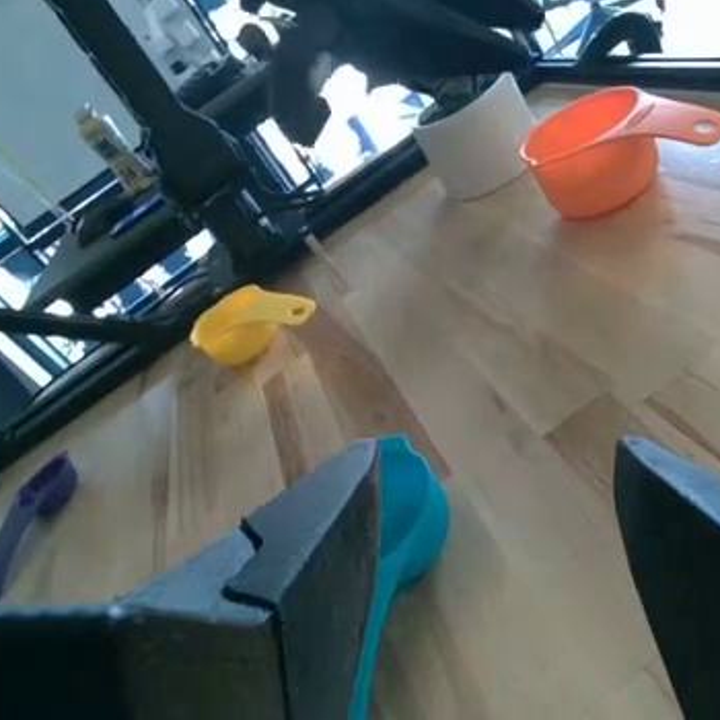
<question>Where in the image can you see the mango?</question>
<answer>not found</answer>
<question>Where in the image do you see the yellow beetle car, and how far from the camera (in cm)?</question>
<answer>can't see any yellow beetle car</answer>
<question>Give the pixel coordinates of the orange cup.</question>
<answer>(595, 153)</answer>
